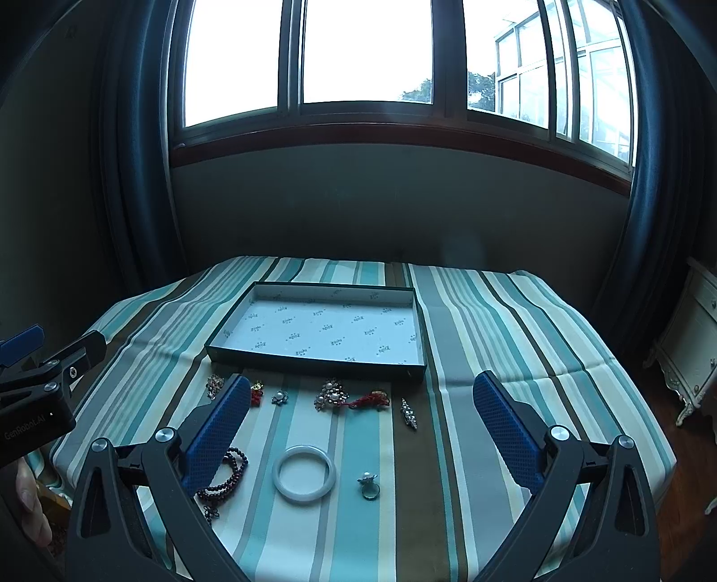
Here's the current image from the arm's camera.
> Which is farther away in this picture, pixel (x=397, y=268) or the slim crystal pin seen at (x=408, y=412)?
pixel (x=397, y=268)
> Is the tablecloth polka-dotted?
No, the tablecloth is striped.
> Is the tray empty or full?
Empty.
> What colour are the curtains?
The curtains are dark blue.
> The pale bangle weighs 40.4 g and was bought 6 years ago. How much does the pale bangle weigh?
40.4 g.
